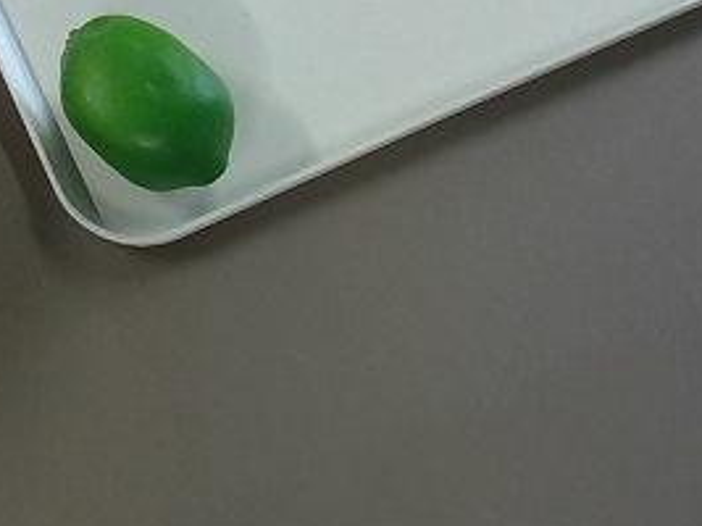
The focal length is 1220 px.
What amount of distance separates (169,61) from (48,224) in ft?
0.255

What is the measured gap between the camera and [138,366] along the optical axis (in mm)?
426

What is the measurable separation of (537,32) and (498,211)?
0.236 feet

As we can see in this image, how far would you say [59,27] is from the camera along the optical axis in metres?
0.462

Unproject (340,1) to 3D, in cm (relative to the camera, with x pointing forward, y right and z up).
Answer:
(47.4, -0.5, 9.9)

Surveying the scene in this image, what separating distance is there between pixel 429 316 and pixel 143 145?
0.118 metres

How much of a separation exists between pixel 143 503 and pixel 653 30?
257mm

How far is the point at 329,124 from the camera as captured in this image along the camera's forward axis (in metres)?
0.457

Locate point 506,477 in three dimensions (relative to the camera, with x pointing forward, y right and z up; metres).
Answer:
(0.426, 0.052, -0.073)

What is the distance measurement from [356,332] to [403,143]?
2.92 inches

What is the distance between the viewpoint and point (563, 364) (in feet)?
1.442

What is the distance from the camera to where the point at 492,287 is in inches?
17.55

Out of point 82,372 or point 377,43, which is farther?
point 377,43

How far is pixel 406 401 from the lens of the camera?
431 millimetres

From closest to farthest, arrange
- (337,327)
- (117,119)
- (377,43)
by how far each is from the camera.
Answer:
(117,119) < (337,327) < (377,43)

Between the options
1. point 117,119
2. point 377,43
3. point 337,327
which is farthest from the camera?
point 377,43

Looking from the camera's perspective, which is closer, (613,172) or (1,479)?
(1,479)

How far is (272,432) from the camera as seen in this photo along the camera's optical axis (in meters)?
0.423

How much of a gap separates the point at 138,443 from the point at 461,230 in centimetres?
13.9

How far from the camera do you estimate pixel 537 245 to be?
45.2 centimetres

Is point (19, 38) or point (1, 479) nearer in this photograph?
point (1, 479)

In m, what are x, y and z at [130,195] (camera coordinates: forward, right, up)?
(0.442, -0.080, 0.025)

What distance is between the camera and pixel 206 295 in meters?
0.436
